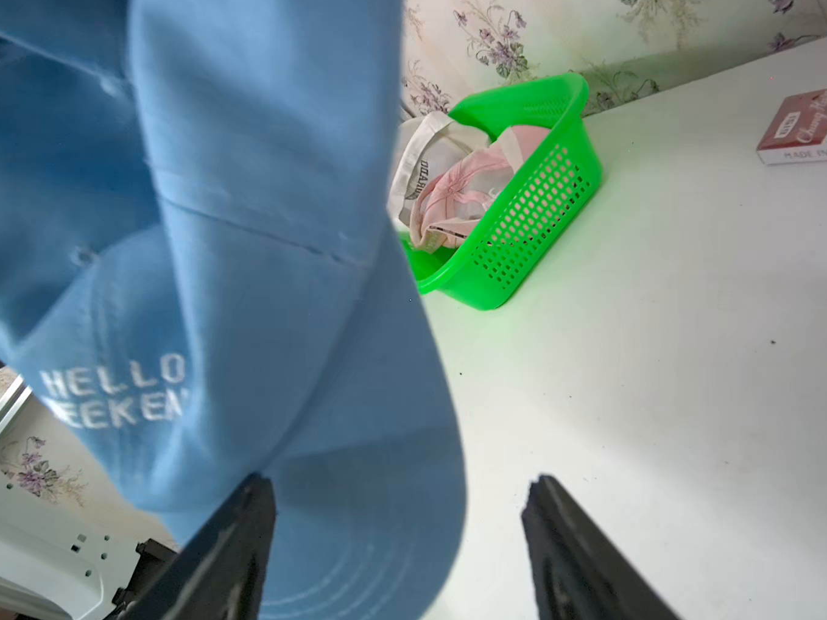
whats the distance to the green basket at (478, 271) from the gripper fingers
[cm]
Roughly 33 cm

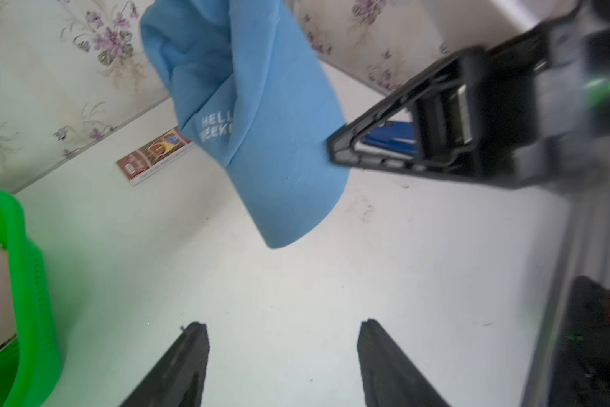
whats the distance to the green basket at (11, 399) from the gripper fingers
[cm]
Roughly 28 cm

